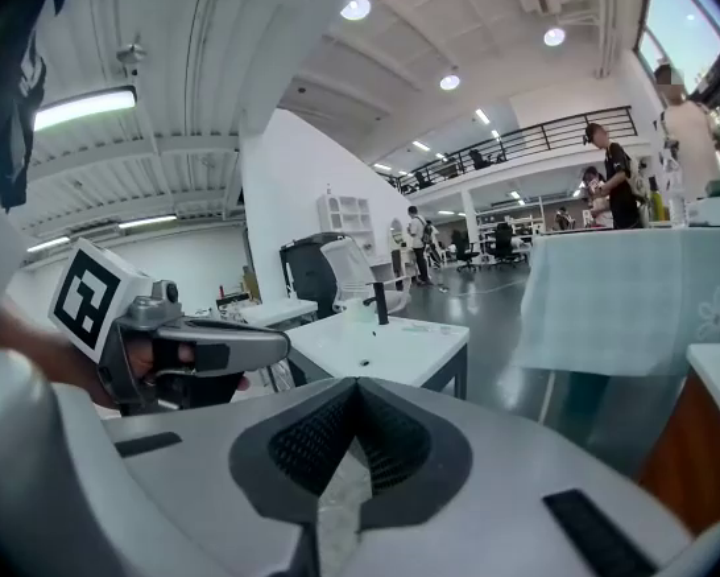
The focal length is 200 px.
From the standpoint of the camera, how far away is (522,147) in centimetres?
356.9

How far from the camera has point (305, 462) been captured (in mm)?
67

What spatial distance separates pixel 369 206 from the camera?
3734 millimetres

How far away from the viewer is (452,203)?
554.3 cm

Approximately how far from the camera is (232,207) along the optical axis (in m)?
3.492

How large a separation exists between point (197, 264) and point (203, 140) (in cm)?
313.7

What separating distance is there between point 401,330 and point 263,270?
1.673 meters

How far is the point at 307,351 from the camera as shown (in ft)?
2.234

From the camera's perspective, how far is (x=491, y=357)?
114.9 centimetres

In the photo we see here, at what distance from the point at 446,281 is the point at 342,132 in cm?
500.3

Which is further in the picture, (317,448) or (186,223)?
(186,223)

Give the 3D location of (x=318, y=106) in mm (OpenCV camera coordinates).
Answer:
(-1069, -4639, 3902)

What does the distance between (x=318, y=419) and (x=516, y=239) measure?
5.998 metres

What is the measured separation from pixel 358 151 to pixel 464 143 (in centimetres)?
331.5

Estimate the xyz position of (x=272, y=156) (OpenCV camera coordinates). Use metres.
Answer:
(-1.358, -2.026, 2.562)

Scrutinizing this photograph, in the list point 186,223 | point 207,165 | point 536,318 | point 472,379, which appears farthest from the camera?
point 186,223

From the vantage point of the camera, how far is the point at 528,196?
406.1cm

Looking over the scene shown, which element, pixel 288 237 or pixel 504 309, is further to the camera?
pixel 288 237

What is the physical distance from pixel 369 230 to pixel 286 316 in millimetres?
2721

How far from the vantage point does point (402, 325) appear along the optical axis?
766mm

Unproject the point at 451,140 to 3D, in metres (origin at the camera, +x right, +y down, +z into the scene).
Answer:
(2.762, -4.422, 4.782)

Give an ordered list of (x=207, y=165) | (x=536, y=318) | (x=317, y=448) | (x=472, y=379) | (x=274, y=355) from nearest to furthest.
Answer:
1. (x=317, y=448)
2. (x=274, y=355)
3. (x=536, y=318)
4. (x=472, y=379)
5. (x=207, y=165)

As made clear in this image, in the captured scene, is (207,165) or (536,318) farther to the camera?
(207,165)
